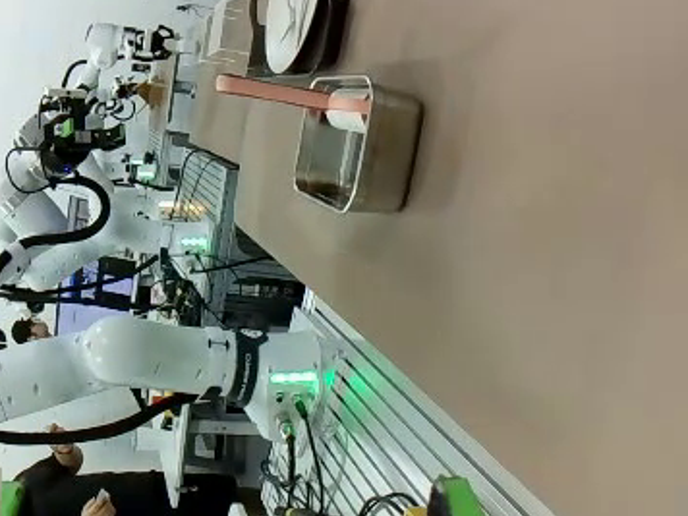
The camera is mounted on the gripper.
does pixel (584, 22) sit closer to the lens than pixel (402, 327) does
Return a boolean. true
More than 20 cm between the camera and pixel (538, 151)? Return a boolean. true
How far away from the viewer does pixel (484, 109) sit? Estimated at 53.9 cm.
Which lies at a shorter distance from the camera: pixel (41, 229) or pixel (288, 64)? Pixel (288, 64) is closest.
